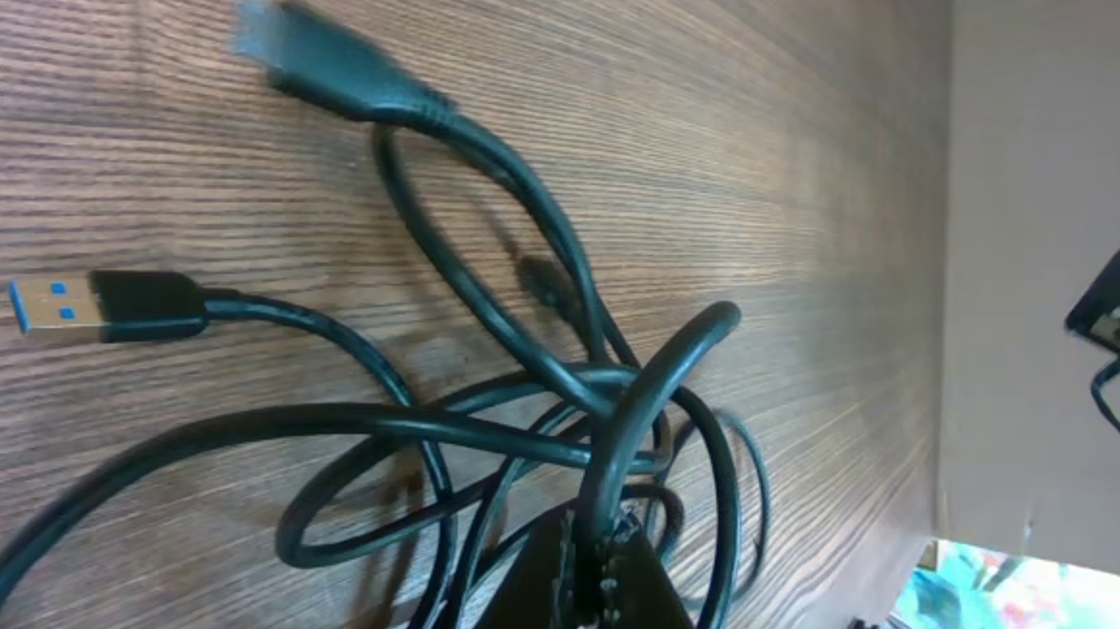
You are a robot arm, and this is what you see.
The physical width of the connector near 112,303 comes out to 1.5 cm.
